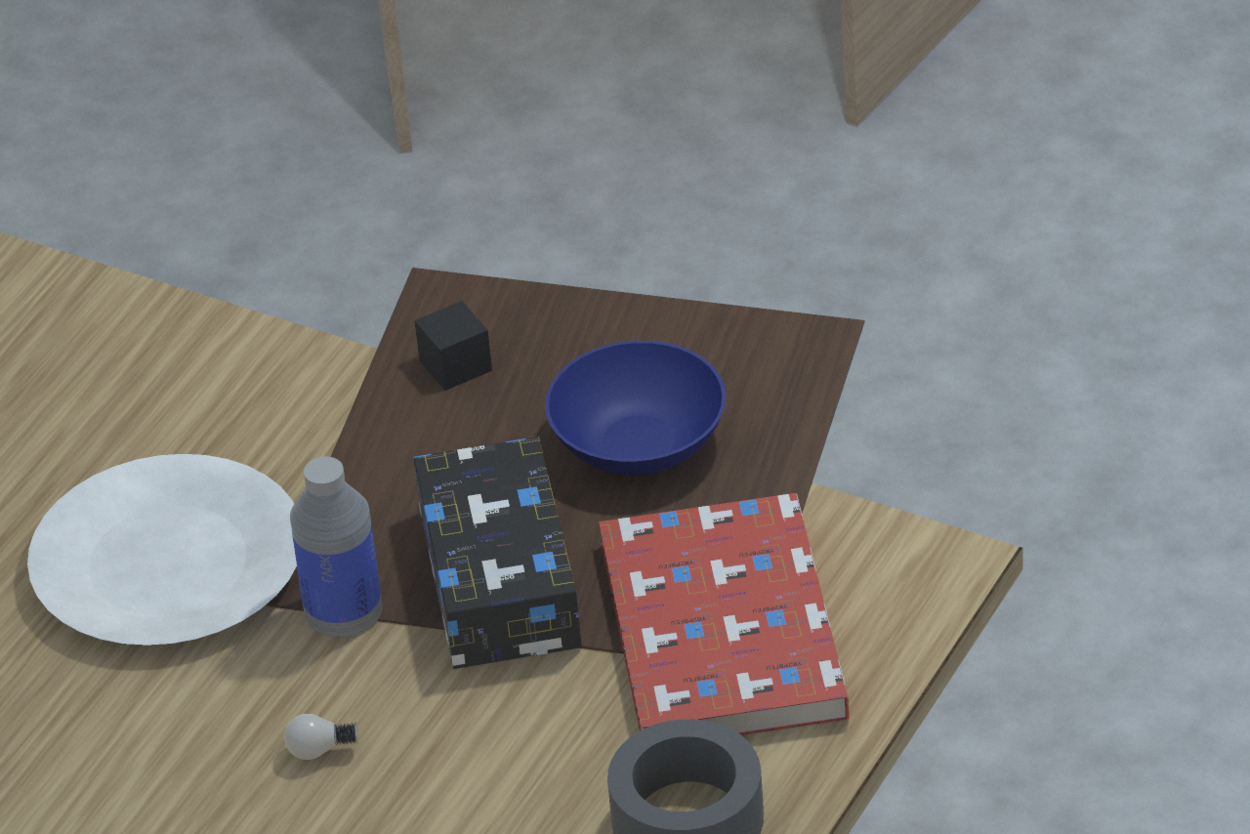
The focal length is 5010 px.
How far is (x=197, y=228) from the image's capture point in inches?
205.42

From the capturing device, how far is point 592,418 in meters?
4.006

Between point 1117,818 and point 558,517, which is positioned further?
point 1117,818

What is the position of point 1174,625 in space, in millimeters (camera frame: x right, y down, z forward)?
(514, 195, 4690)

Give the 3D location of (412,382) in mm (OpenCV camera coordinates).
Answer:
(-172, -28, 4066)

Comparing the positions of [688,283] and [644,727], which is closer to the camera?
[644,727]

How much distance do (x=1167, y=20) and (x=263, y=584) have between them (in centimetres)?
180.9

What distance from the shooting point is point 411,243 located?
5176mm

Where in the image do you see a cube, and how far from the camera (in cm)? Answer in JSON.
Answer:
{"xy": [453, 346], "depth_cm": 403.1}

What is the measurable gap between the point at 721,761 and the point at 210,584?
0.463 meters

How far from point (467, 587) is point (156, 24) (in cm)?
181.9

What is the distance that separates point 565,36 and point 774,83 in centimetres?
24.5

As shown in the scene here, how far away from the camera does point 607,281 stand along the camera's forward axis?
511.1 centimetres

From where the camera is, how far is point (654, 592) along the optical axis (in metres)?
3.831

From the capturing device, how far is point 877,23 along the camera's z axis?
17.142 ft

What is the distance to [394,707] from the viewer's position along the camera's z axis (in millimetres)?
3794

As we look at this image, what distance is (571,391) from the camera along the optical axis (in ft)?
13.125

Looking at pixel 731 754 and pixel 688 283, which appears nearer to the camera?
pixel 731 754

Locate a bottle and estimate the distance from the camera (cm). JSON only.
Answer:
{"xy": [335, 553], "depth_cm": 379.2}
